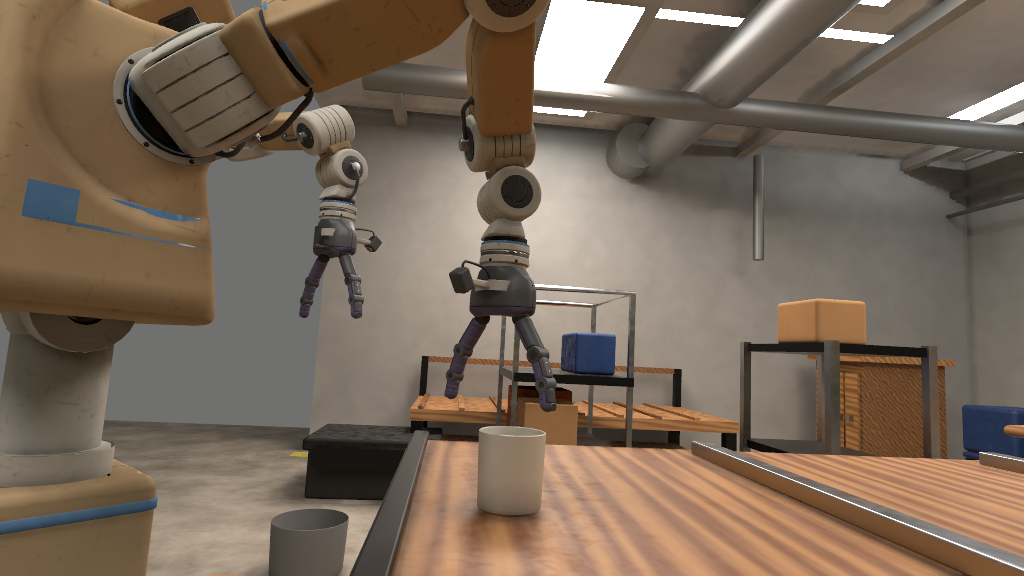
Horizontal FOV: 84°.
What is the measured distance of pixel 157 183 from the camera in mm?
571

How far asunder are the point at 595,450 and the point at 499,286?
0.720 m

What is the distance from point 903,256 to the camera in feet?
19.178

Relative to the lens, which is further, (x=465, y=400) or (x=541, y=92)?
(x=465, y=400)

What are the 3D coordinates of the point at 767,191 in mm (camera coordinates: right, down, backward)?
(2592, -979, -5761)

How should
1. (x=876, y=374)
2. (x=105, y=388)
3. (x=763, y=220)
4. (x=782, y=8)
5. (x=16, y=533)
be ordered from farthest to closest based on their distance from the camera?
(x=763, y=220)
(x=876, y=374)
(x=782, y=8)
(x=105, y=388)
(x=16, y=533)

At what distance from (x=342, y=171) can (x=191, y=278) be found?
1.279ft

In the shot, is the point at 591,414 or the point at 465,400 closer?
the point at 591,414

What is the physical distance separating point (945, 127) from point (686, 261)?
7.345 feet

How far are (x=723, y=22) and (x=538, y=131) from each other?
2.150 m

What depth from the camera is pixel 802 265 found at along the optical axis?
5.718 m

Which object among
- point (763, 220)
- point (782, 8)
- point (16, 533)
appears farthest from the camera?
point (763, 220)

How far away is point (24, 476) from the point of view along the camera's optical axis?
1.956 feet

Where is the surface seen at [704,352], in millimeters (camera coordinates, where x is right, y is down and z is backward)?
(1870, 627, -5516)

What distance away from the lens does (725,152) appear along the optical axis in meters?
5.757

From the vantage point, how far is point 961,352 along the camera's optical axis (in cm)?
580.2

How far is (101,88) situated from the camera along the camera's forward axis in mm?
536

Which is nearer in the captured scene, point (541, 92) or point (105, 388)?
point (105, 388)

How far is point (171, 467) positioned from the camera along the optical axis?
4.192 meters

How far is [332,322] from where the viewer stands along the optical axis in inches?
203.76

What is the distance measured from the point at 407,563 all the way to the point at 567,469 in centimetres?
52.4

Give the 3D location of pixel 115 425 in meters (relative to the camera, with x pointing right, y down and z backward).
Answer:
(-4.122, 1.429, -5.903)

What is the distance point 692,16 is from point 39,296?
401.4 cm
